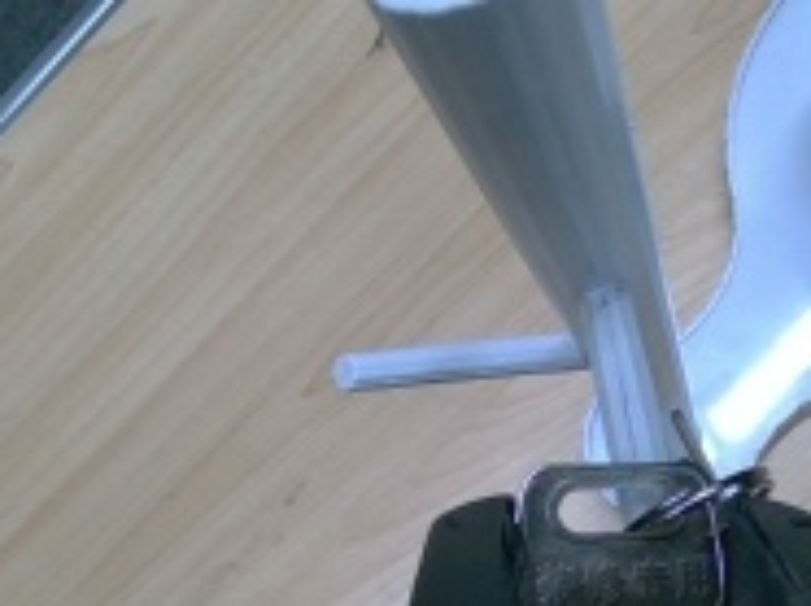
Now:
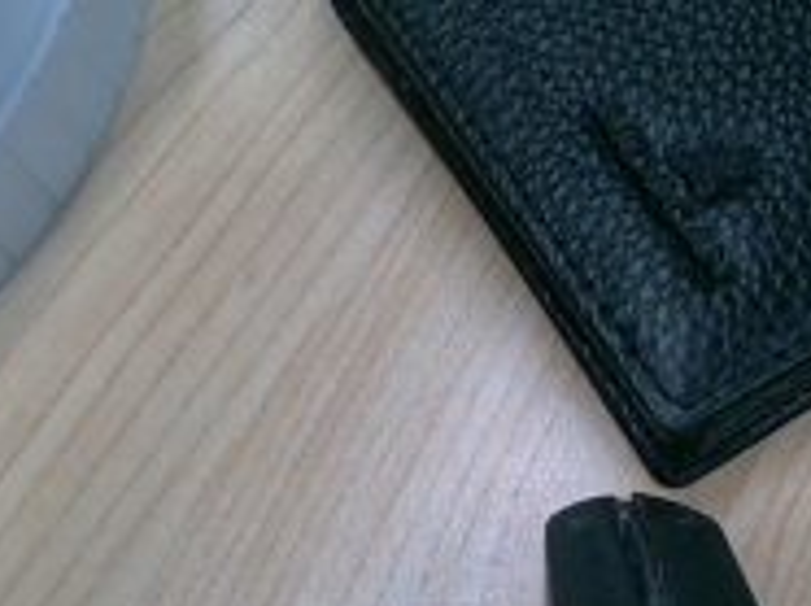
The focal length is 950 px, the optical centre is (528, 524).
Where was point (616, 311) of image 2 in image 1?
out of view
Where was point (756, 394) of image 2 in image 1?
out of view
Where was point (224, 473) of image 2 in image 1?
out of view
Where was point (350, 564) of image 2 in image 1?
out of view
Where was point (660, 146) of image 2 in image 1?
out of view
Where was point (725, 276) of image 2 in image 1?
out of view
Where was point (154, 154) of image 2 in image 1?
out of view
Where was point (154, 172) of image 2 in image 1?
out of view
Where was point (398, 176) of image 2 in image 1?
out of view
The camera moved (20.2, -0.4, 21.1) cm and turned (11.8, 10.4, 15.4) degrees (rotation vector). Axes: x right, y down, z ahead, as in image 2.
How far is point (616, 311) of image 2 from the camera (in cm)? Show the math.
Match in image 1: out of view, so can't triangulate
Estimated depth ≈ 10.7 cm
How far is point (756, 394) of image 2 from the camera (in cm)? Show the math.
Match in image 1: out of view, so can't triangulate
Estimated depth ≈ 10.7 cm
